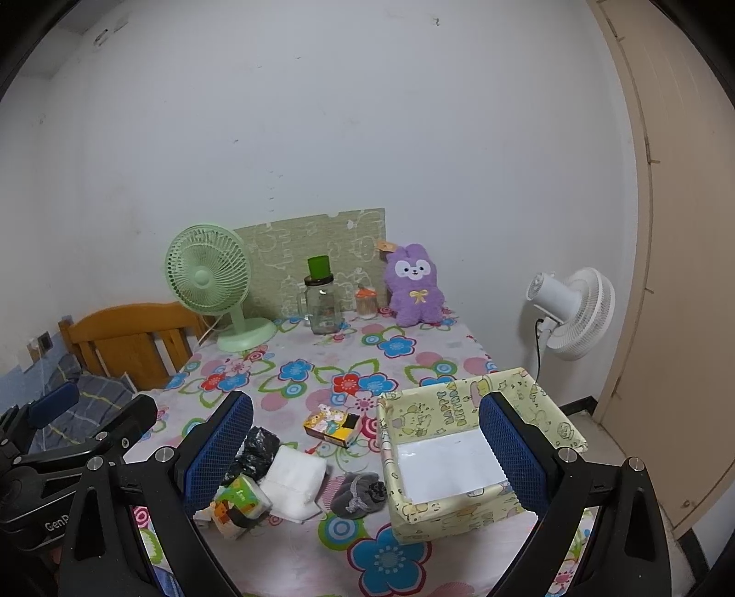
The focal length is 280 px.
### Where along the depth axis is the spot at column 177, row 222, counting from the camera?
68.9 centimeters

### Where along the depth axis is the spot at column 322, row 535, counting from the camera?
23.9 centimeters

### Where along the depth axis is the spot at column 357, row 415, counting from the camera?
39.3 centimeters

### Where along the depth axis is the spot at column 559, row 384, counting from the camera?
101.2 centimeters

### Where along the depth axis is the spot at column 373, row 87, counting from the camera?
58.5 centimeters

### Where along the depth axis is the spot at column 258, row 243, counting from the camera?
74.2 centimeters

